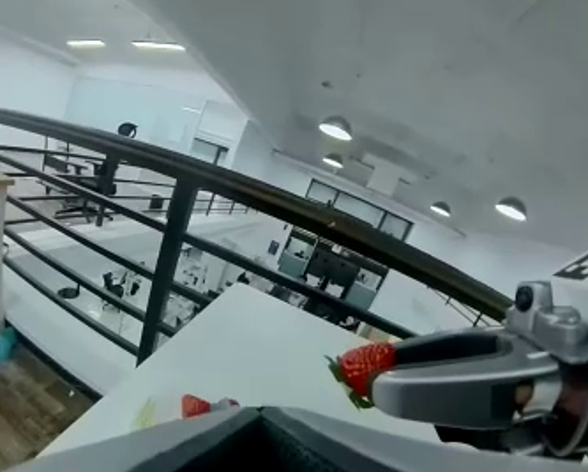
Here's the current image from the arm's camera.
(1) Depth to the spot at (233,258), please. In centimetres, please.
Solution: Estimated at 79.0 centimetres.
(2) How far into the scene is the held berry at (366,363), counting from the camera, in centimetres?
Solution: Depth: 14.4 centimetres.
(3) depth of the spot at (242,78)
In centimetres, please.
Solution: 369.0 centimetres.
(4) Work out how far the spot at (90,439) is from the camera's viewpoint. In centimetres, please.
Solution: Around 15.1 centimetres.
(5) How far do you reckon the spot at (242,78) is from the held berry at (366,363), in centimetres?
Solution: roughly 435.7 centimetres
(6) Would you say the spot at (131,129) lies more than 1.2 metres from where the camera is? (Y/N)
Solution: Y
